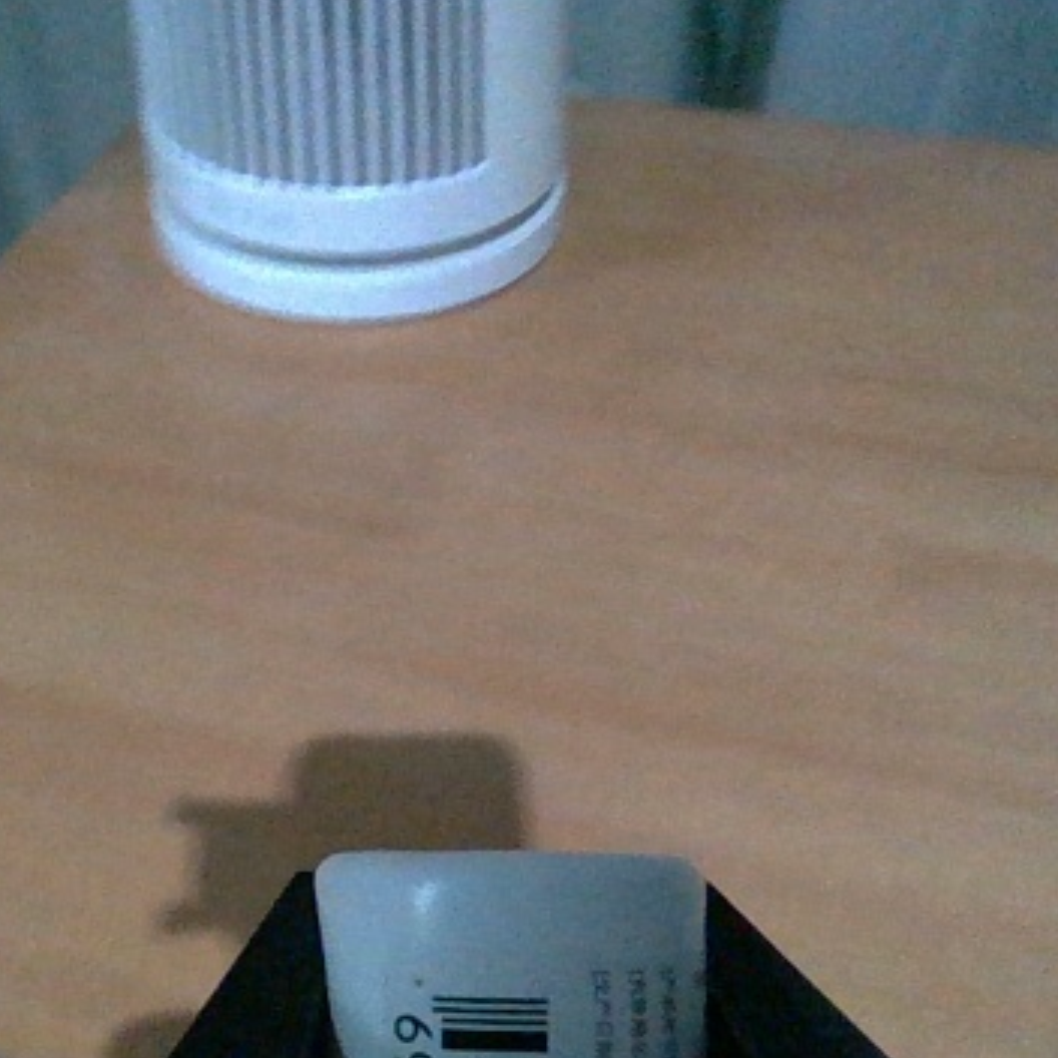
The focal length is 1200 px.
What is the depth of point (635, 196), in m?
0.375
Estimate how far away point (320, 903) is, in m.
0.085
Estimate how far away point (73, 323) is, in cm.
33.5
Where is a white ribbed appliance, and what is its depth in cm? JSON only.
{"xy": [347, 94], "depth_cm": 28.7}
